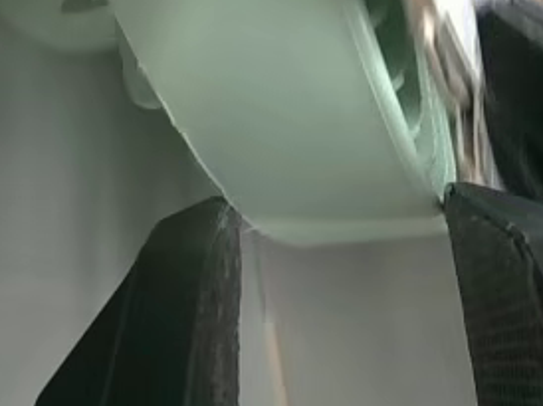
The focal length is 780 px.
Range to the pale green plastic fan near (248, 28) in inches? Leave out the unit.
2.9
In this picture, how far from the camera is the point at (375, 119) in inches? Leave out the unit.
3.3
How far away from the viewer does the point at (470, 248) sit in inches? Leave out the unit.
3.4
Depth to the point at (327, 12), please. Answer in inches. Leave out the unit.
2.8
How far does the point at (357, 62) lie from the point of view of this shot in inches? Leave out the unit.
2.9
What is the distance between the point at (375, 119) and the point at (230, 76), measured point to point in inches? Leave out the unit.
0.7
